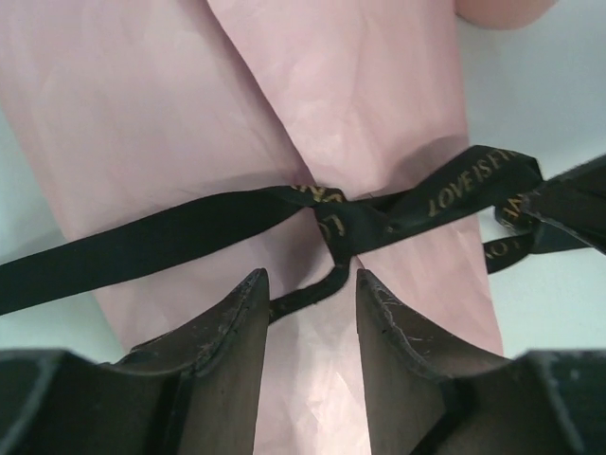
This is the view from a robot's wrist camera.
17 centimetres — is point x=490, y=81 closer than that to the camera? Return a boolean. false
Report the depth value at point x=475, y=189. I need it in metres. 0.204 metres
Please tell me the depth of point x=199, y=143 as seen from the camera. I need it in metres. 0.190 metres
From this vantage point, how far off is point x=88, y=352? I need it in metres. 0.223 metres
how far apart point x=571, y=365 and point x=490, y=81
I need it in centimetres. 34.0 centimetres
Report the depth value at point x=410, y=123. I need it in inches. 8.5 inches
